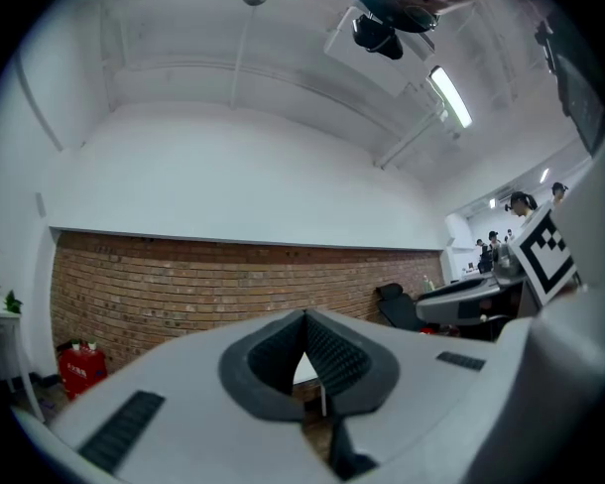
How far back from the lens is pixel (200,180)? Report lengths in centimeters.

Relative to the camera, pixel (200,180) sits at a depth of 96.6 centimeters.

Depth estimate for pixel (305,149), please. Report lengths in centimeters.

The estimated depth of pixel (305,149) from the camera is 151.9 centimeters.

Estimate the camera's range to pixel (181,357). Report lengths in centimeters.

Pixel (181,357) sits 4.4 centimeters from the camera.

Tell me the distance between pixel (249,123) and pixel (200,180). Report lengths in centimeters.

The actual distance between pixel (249,123) and pixel (200,180) is close to 92.6 centimeters.

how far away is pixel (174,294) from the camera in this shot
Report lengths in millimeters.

Pixel (174,294) is at a depth of 809 millimeters.

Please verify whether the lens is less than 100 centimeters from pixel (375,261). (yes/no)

No.

